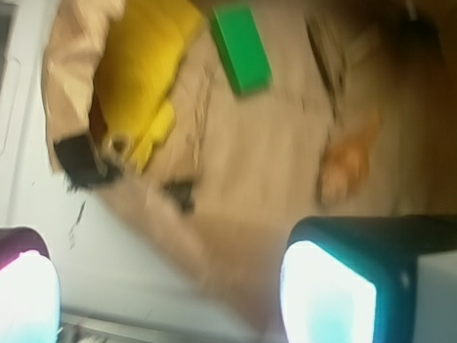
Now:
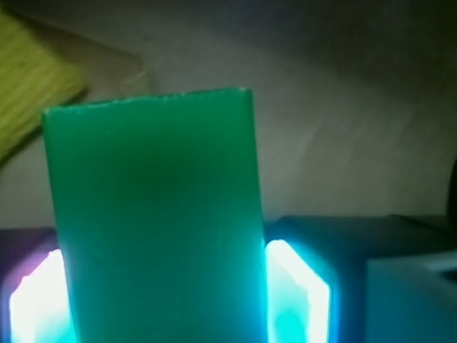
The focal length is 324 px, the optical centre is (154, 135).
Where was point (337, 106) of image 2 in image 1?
[268, 13]
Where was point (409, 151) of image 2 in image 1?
[292, 20]
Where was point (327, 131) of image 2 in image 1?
[267, 20]
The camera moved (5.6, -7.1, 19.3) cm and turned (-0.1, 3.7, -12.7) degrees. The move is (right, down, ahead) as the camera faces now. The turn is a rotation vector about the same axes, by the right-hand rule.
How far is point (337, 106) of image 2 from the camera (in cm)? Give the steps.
In image 1: (268, 13)
Lens distortion: too large to triangulate
Depth ≈ 6.5 cm
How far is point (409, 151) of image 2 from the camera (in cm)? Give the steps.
In image 1: (292, 20)
Lens distortion: too large to triangulate
Depth ≈ 6.5 cm
